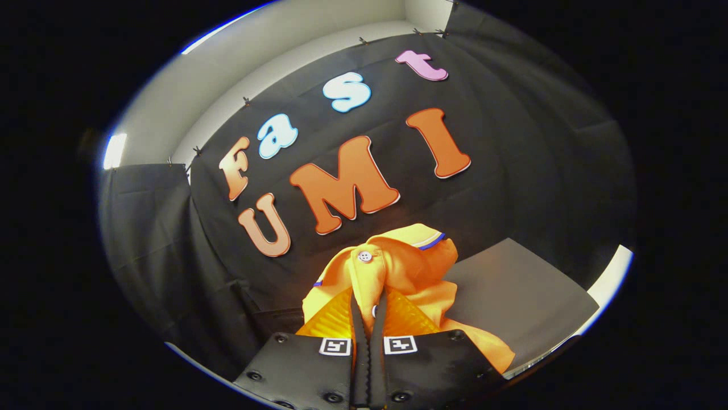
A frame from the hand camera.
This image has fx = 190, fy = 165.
Question: Compute the depth of pixel 446,160 in camera coordinates.
(1) 294 millimetres (2) 638 millimetres (3) 136 millimetres
Answer: 2

Question: which of pixel 392,296 and pixel 218,146 does the camera see from farther away
(1) pixel 218,146 (2) pixel 392,296
Answer: 1

Question: depth from camera for pixel 260,136
(1) 1214 millimetres (2) 788 millimetres
Answer: 2

Question: Say how far pixel 505,234 is from pixel 431,173.
(1) 440 millimetres (2) 927 millimetres (3) 1953 millimetres
Answer: 1

Question: Please determine how far apart pixel 392,296 and pixel 260,136 are.
(1) 1590 millimetres (2) 1033 millimetres
Answer: 2

Question: I'm checking: pixel 505,234 further than 2000 millimetres from the camera?
(1) No (2) Yes
Answer: 1

